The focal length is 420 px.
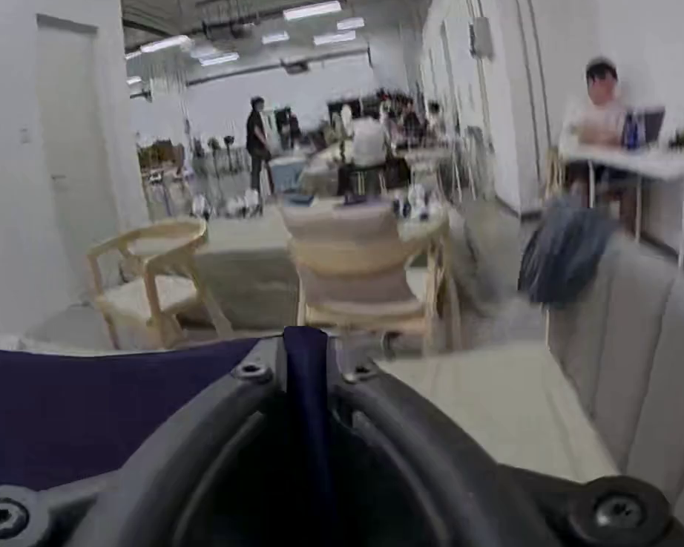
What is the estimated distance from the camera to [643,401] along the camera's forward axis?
0.534 m

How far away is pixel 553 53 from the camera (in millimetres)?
2889

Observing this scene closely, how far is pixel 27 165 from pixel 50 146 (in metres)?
0.325

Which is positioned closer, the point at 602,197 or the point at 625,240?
the point at 625,240

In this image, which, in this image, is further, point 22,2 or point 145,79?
point 145,79

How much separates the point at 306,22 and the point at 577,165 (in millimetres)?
6305

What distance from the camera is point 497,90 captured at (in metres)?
3.477

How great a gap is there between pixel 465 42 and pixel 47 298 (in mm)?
4874

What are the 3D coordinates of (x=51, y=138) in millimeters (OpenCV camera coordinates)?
(-2220, -910, 2587)

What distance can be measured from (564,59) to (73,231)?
4.271 meters

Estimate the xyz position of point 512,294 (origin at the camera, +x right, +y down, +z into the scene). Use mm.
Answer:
(974, 155, 2342)

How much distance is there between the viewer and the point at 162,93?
750.4 centimetres

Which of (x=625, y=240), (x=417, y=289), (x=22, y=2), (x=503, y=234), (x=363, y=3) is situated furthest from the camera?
(x=363, y=3)

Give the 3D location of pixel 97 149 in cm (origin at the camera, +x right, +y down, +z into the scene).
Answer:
(-215.0, -99.1, 317.0)

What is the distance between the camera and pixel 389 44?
708.4cm

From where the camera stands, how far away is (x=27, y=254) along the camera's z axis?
2.392m

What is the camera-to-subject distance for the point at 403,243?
1303mm

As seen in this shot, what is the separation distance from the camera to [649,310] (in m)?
0.516

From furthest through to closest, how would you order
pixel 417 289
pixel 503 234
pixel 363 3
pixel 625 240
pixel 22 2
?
pixel 363 3 → pixel 503 234 → pixel 22 2 → pixel 417 289 → pixel 625 240

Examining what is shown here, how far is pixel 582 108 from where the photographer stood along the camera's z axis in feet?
7.942

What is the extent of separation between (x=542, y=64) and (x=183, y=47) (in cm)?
708.2

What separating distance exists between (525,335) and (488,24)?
9.170 ft

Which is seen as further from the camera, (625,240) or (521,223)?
(521,223)
